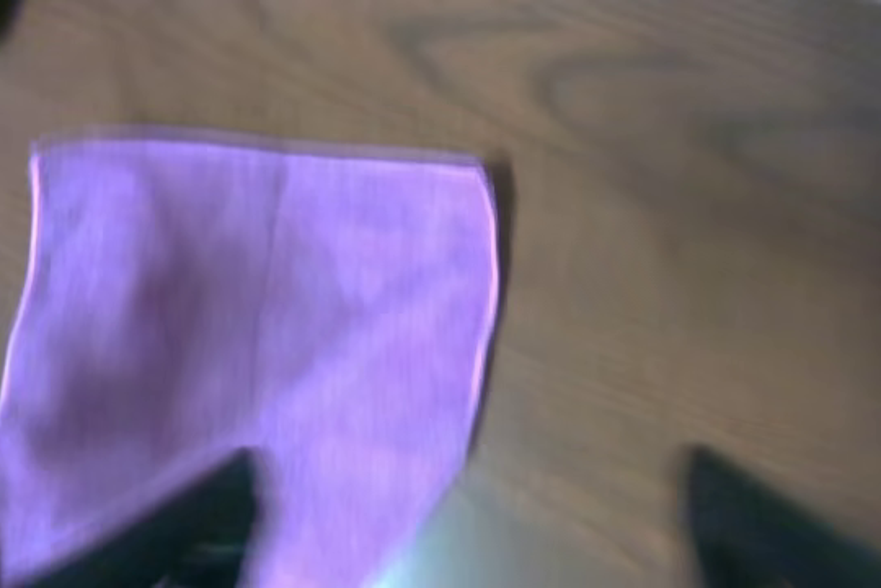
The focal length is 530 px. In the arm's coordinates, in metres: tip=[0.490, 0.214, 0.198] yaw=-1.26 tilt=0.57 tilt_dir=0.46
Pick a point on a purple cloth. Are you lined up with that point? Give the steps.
Purple cloth: pixel (260, 296)
Going straight down, the gripper lands at: (500, 404)
Gap right in the image ≈ -0.144 m
Gap up in the image ≈ 0.062 m
Image right, in the arm's axes = (cos(yaw), sin(yaw)) = (cos(-1.26), sin(-1.26)) = (0.306, -0.952)
Image up, in the arm's axes = (-sin(yaw), cos(yaw)) = (0.952, 0.306)
Move = gap right × image right + gap up × image up = -0.144 × (0.306, -0.952) + 0.062 × (0.952, 0.306) = (0.015, 0.156) m
Target = tip + move = (0.490, 0.214) + (0.015, 0.156) = (0.505, 0.370) m
Distance to move = √(0.015² + 0.156²) = 0.157 m
Lined up (within 0.02 m)? 0.157 ≥ 0.02, so no
